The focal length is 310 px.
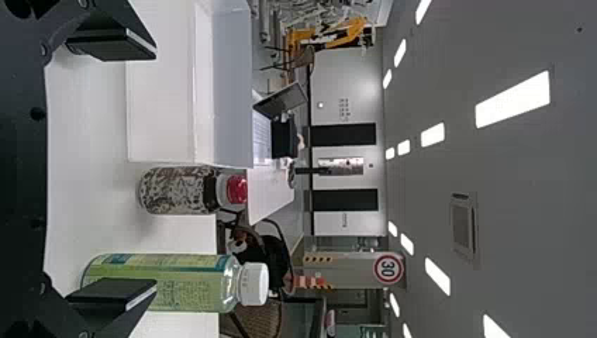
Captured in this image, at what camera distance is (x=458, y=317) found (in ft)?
12.887

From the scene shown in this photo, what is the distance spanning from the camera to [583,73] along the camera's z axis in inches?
80.80

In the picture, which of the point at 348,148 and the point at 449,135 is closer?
the point at 449,135

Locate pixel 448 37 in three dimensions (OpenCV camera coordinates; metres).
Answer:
(1.979, -1.773, 4.120)

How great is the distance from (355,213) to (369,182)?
770mm

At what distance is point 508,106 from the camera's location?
2.860 m

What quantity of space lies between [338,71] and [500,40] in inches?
164.55

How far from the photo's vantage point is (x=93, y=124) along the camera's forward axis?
0.325 metres

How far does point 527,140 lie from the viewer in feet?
8.557

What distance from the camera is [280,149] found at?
1.614 m

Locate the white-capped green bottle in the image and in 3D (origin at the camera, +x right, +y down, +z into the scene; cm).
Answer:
(176, 280), at (-11.8, 10.6, 28.5)

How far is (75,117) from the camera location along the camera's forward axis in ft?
0.993

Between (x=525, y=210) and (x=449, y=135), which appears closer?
(x=525, y=210)

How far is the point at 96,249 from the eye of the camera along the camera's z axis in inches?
12.80

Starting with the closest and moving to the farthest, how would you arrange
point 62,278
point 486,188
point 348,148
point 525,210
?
point 62,278 → point 525,210 → point 486,188 → point 348,148

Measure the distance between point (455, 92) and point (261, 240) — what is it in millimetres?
3450

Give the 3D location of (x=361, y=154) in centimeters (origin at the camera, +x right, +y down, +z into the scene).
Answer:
(131.6, -30.6, 689.3)

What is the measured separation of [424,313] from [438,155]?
8.759 ft
